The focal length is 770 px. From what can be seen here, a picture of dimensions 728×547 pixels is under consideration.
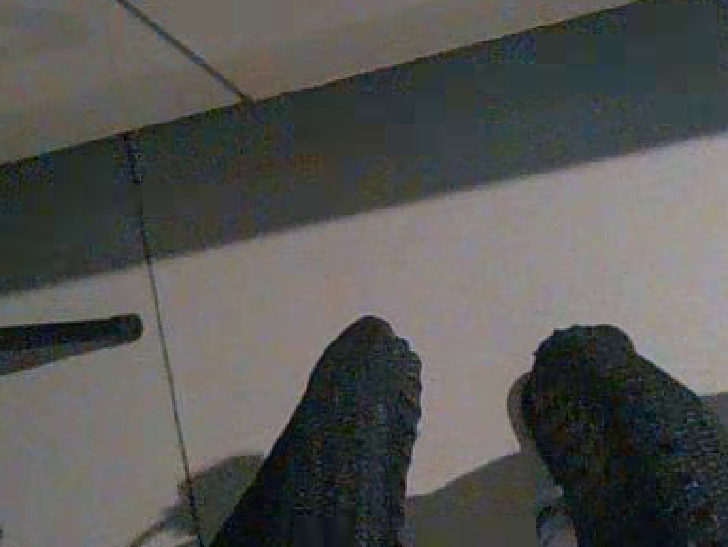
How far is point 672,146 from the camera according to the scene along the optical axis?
601mm

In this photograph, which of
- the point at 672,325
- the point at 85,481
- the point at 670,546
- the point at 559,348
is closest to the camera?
the point at 670,546

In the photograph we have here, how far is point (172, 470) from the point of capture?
69.6cm

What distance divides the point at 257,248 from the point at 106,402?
20.1cm

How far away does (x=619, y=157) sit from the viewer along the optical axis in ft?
2.001

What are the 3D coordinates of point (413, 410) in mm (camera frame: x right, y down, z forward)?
(6, 18, 97)

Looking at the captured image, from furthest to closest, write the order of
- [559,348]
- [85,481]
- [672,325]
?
1. [85,481]
2. [672,325]
3. [559,348]

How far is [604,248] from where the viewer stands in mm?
609

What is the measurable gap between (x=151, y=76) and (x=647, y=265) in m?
0.395

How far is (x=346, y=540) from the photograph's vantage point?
0.214ft

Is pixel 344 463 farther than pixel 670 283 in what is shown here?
No

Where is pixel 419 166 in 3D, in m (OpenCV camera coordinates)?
(0.047, -0.088, 0.647)

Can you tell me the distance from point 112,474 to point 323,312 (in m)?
0.249

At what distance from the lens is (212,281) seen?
2.274ft

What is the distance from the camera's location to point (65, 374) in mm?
724

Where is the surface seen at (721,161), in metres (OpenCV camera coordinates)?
(0.283, -0.089, 0.592)

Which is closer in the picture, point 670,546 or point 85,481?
point 670,546

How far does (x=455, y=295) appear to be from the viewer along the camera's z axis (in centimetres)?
63.7

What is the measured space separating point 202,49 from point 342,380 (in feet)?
1.496

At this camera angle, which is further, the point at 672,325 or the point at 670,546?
the point at 672,325

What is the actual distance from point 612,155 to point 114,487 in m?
0.525

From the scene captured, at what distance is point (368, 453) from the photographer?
7.5cm

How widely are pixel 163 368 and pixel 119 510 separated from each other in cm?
13.6
